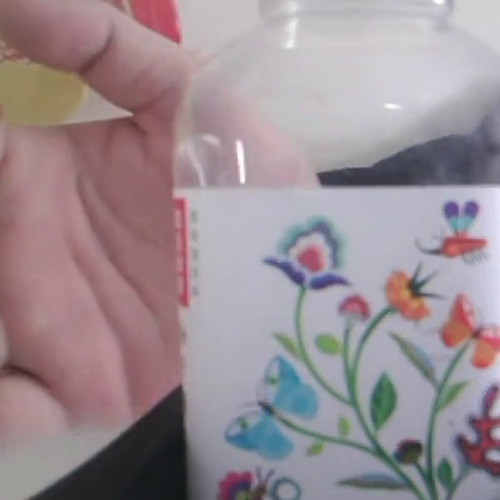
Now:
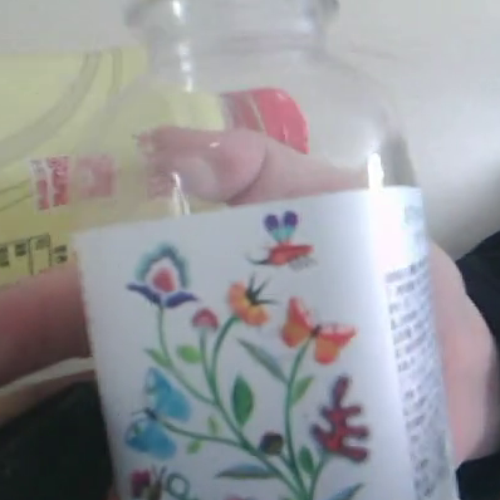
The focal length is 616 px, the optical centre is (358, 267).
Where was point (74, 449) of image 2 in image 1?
on the gripper
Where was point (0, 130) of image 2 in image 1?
out of view
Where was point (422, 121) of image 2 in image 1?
hidden
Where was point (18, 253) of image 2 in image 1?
out of view
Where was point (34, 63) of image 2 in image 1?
out of view
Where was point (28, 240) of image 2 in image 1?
out of view
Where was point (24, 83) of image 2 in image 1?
out of view
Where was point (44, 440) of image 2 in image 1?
on the gripper
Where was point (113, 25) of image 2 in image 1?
out of view
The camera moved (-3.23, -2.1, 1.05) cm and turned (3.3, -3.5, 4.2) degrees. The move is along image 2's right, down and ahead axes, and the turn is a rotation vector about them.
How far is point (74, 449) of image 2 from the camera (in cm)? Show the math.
In image 1: it moves with the camera, so can't triangulate
Estimated depth ≈ 10.4 cm
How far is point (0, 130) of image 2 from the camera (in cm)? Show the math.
In image 1: out of view, so can't triangulate
Estimated depth ≈ 14.6 cm
